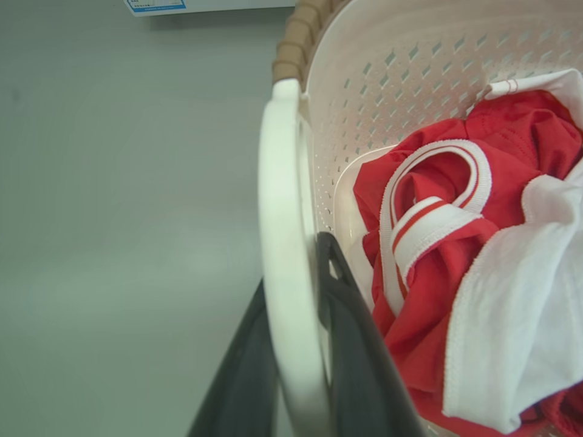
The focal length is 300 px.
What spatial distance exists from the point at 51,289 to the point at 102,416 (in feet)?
0.547

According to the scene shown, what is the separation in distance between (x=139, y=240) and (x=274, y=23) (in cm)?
34.6

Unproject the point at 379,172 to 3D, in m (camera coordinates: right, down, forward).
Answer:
(0.055, -0.028, 0.182)

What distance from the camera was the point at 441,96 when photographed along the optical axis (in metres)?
0.174

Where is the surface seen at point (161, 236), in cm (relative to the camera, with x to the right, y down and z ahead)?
(-16.3, 2.3, 38.1)

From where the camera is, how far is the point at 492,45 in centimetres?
15.1

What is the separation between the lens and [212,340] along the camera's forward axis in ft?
1.185

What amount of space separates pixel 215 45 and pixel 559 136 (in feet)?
1.364

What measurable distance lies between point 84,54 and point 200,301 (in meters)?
0.371

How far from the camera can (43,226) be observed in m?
0.379

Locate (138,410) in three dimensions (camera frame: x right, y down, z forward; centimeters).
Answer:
(-18.4, 23.1, 34.6)

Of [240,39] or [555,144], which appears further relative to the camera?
[240,39]

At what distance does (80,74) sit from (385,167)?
0.443m

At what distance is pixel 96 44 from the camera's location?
0.418 metres

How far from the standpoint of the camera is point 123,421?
34.4cm

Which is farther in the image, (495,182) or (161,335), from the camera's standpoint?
(161,335)

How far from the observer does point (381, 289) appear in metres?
0.150

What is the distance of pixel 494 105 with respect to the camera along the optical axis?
0.569 ft

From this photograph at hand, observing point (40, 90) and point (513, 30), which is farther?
point (40, 90)

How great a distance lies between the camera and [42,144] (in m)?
0.395

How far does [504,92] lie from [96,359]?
1.554 ft
